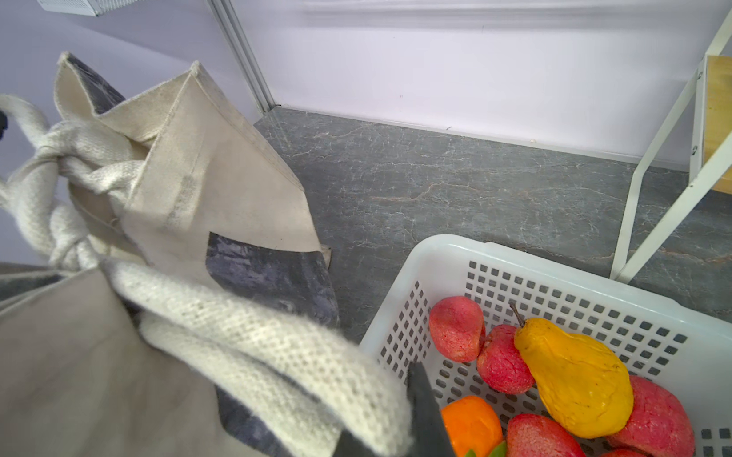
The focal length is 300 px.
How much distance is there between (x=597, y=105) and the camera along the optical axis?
427 mm

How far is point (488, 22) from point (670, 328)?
0.435 m

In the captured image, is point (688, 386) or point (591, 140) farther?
point (591, 140)

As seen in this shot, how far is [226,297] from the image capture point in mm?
92

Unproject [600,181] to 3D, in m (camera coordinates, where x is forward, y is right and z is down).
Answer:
(0.412, 0.350, -0.065)

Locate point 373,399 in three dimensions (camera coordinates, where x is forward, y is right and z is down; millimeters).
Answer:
(69, 2, 35)

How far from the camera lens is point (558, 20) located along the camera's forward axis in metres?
0.386

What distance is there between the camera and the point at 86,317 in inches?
3.90

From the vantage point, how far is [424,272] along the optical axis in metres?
0.284

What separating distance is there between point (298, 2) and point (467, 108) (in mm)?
384

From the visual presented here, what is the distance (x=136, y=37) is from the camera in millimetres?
582

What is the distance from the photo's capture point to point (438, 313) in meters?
0.283

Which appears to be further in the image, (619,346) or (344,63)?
(344,63)

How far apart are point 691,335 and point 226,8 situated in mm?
885

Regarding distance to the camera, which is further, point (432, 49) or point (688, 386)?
point (432, 49)

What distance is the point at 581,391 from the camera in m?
0.207

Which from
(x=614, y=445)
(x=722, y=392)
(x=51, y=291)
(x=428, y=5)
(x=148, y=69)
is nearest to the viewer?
(x=51, y=291)

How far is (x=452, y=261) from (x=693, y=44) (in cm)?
41.4

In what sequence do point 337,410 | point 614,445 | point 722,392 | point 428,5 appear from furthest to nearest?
point 428,5 → point 614,445 → point 722,392 → point 337,410

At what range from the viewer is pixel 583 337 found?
232 mm

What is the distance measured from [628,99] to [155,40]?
0.842 m

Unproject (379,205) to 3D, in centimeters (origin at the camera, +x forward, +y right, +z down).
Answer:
(48.4, 2.5, -3.5)

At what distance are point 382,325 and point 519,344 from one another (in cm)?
11.4
